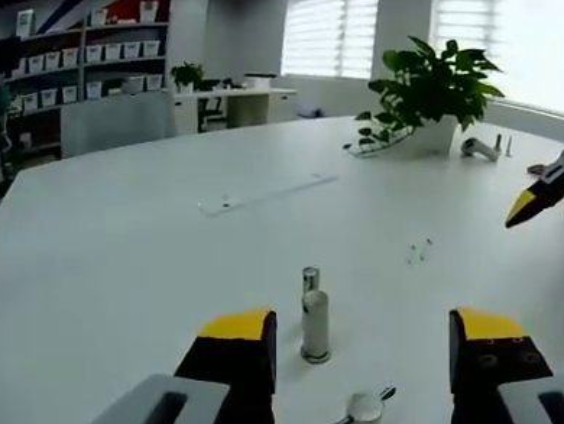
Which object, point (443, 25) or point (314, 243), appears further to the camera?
point (443, 25)

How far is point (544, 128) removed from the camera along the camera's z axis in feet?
5.018

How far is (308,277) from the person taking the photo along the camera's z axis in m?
0.241

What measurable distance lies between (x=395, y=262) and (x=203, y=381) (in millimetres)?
323

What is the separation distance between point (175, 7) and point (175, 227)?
17.046 feet

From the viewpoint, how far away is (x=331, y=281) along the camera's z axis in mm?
327

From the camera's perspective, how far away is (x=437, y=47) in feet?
6.922

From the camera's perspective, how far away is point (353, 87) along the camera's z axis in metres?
2.991

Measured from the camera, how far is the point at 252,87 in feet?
11.567

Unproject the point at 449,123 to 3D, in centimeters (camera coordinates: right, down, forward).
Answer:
(47.1, -25.1, 75.3)

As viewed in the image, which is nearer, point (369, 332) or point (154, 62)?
point (369, 332)

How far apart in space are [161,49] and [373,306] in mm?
5153

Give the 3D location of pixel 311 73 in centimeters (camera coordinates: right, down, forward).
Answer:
(31.6, -172.7, 354.4)

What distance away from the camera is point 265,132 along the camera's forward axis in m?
1.055

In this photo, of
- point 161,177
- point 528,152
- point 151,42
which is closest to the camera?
point 161,177

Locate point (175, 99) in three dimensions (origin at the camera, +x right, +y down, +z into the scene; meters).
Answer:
(-1.030, -0.987, 2.585)

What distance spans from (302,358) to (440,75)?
0.826 metres

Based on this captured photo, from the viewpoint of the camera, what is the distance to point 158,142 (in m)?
0.930

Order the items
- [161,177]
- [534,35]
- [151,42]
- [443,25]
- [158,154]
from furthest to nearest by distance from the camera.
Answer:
[151,42]
[443,25]
[534,35]
[158,154]
[161,177]

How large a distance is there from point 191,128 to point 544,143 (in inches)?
108.26

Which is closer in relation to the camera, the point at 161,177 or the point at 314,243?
the point at 314,243

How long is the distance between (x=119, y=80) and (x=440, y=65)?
483.8cm

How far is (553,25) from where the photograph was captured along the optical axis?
1219 millimetres
